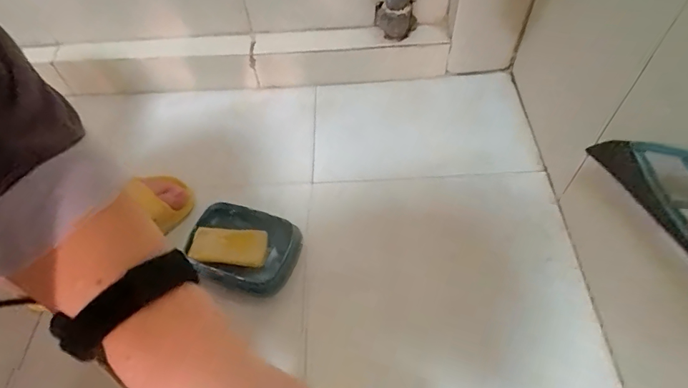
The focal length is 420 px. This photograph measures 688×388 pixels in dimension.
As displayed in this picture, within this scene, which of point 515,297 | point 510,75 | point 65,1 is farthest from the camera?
point 510,75

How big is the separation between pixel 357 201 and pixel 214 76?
1.342 ft

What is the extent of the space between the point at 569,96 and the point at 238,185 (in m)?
0.607

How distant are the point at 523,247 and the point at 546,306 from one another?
76 millimetres

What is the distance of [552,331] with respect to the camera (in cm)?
48.0

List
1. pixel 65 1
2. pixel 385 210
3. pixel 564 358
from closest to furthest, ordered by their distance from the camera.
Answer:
pixel 564 358, pixel 385 210, pixel 65 1

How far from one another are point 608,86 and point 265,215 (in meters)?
0.607

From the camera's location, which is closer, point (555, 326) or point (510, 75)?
point (555, 326)

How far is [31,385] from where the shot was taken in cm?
50.2

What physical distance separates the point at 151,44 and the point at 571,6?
0.690 m

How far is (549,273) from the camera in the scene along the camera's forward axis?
0.515 metres

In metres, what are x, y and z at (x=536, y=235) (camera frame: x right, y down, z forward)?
(0.245, 0.053, 0.539)

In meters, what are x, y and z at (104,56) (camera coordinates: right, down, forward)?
(-0.424, -0.242, 0.747)

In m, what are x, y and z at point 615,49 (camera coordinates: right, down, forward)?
(0.413, -0.219, 0.643)

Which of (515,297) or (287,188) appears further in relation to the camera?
(287,188)

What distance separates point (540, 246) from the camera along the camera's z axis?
0.530m

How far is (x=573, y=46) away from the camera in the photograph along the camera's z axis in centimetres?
66.8

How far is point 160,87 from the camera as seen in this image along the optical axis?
0.809 m

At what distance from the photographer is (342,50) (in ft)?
2.532

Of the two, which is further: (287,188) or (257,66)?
(257,66)

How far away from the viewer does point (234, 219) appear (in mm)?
557

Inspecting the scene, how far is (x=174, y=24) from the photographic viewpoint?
757 millimetres

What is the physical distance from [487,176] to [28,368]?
65.0cm
